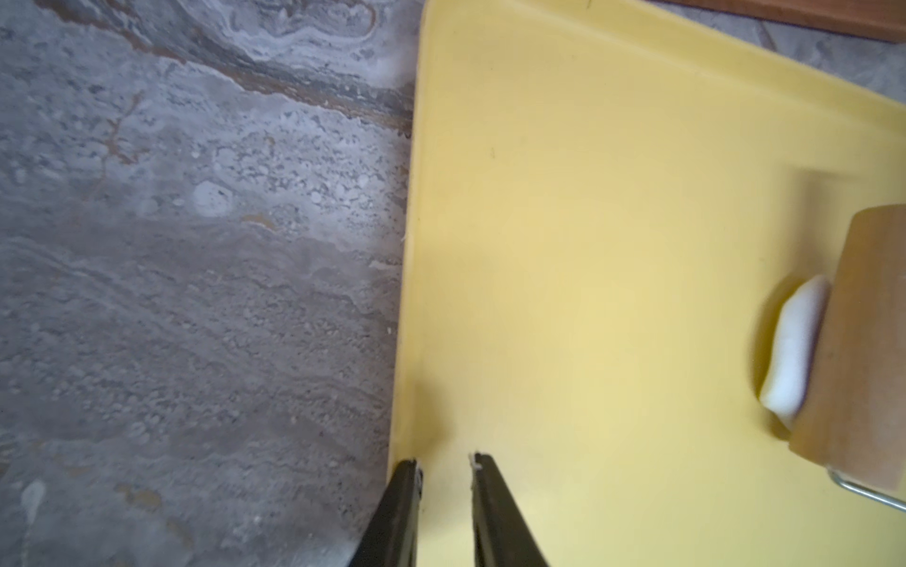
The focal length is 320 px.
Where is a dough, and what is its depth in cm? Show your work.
Pixel: (795, 352)
Edges: (777, 416), (810, 279)
Size in pixels = √((810 − 777)² + (416 − 279)²) = 141 px
True size ≈ 5.9 cm
Distance from the camera = focal length × true size / size in pixels = 320 × 5.9 / 141 = 13.4 cm
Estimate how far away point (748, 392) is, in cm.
14.2
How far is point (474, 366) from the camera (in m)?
0.113
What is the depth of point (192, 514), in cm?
9.3
